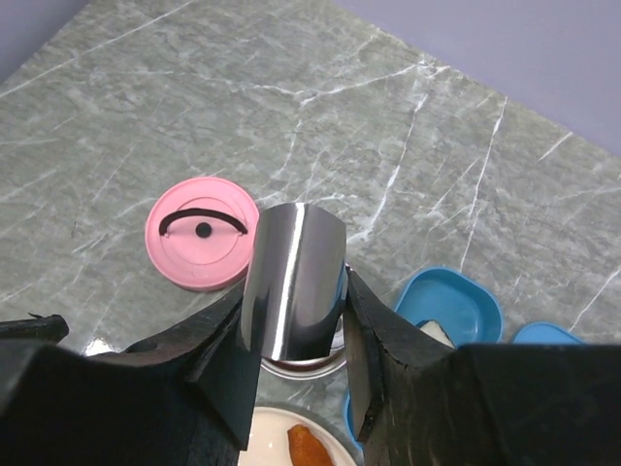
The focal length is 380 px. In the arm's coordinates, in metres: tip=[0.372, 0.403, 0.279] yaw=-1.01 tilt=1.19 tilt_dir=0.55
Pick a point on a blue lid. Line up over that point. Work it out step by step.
Blue lid: pixel (538, 332)
Spot straight below the gripper: (303, 278)
Error right in the picture ≈ 0.245 m
Error up in the picture ≈ -0.004 m
Picture right, in the arm's axes = (cos(yaw), sin(yaw)) = (cos(-1.01), sin(-1.01)) = (0.532, -0.847)
Picture up, in the arm's axes = (-sin(yaw), cos(yaw)) = (0.847, 0.532)
Move = error right * picture right + error up * picture up = 0.245 * (0.532, -0.847) + (-0.004) * (0.847, 0.532) = (0.127, -0.210) m
New position = tip + move = (0.372, 0.403) + (0.127, -0.210) = (0.499, 0.193) m
Distance to move = sqrt(0.127^2 + (-0.210)^2) = 0.245 m
Lined up before the move (within 0.02 m)? 0.245 >= 0.02, so no
